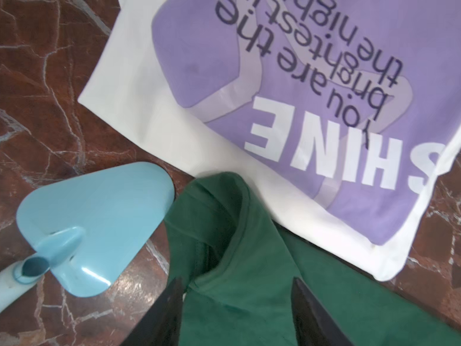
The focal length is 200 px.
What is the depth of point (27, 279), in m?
0.12
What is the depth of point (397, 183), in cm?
13.6
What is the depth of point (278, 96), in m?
0.11
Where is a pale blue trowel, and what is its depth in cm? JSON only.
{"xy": [88, 220], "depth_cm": 12.6}
